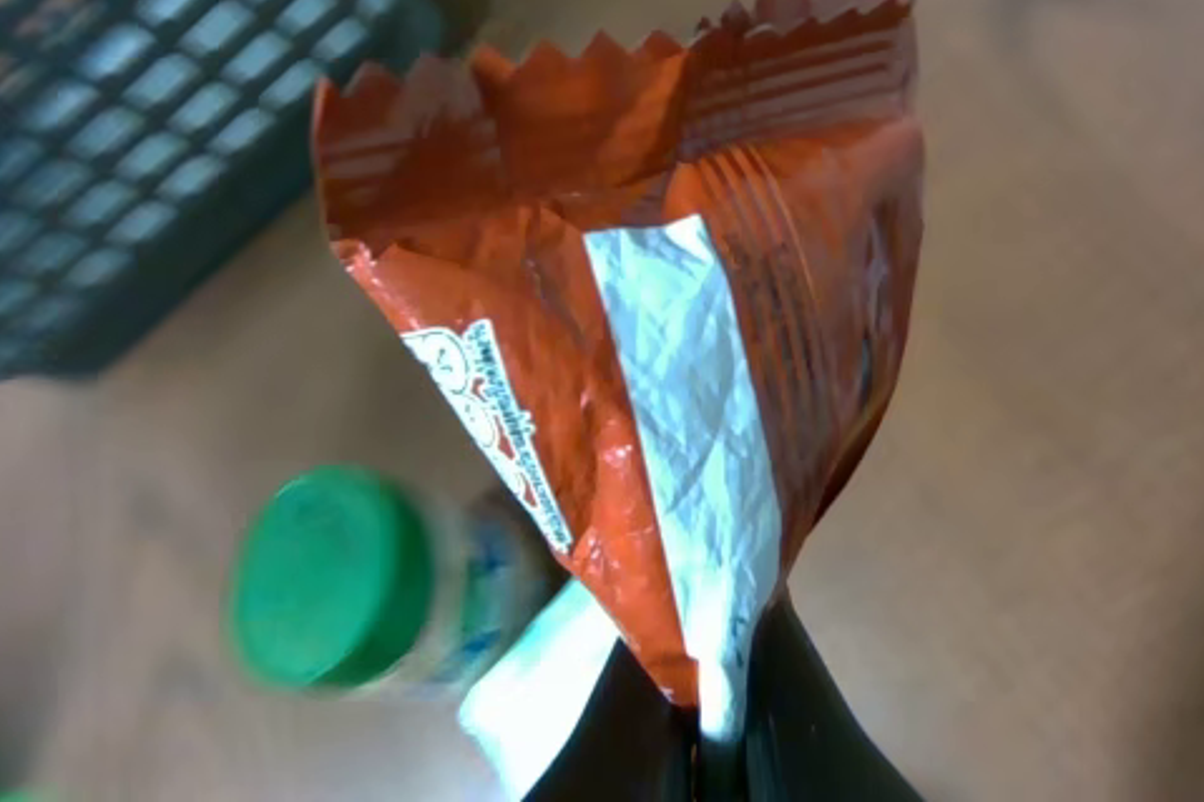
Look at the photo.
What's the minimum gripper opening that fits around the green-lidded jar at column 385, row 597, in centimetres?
6.2 centimetres
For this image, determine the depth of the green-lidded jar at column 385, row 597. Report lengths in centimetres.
22.9 centimetres
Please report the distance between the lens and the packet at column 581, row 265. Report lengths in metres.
0.080 metres
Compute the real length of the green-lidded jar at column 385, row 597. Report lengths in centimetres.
9.9 centimetres
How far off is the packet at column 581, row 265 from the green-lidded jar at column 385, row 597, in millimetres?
186 millimetres
